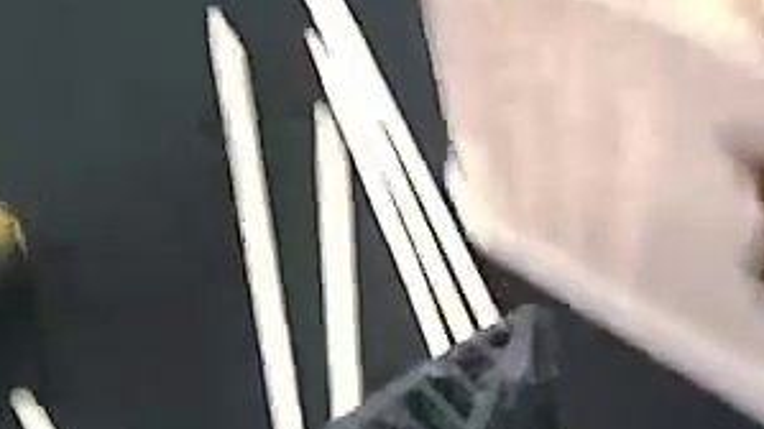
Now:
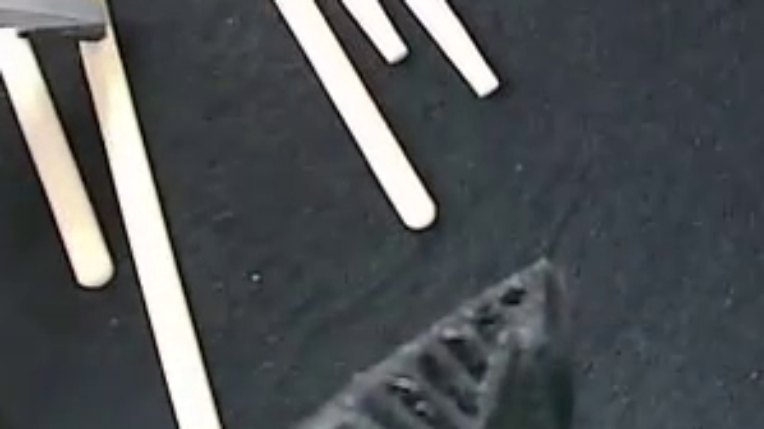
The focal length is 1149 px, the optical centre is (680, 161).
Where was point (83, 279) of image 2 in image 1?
out of view
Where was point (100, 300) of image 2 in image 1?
out of view
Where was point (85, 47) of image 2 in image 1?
out of view
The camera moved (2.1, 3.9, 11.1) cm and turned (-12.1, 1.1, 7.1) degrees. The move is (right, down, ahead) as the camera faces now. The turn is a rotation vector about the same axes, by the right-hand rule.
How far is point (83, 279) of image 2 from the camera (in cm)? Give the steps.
Match in image 1: out of view, so can't triangulate
Estimated depth ~ 19.2 cm
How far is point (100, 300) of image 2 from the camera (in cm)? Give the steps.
Match in image 1: out of view, so can't triangulate
Estimated depth ~ 19.1 cm
